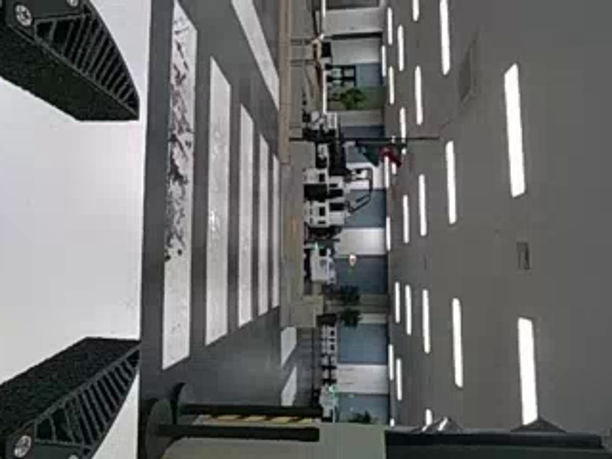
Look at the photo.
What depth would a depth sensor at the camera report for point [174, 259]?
Its depth is about 2.51 m.
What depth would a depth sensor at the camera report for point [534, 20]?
Its depth is about 3.67 m.
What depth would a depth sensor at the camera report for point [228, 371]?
Its depth is about 3.65 m.
